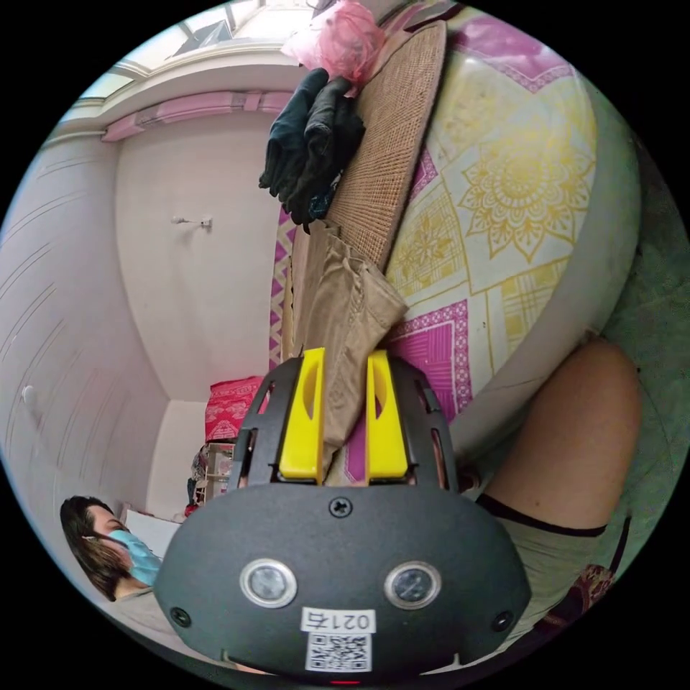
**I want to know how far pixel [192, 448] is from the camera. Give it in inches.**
110.0 in

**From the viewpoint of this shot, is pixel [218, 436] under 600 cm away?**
yes

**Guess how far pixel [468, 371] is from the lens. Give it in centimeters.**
18.4 cm

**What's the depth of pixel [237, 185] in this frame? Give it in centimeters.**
158.5 cm

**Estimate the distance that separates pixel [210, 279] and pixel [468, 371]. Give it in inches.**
114.4 in

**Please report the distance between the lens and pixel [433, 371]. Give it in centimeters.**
22.7 cm

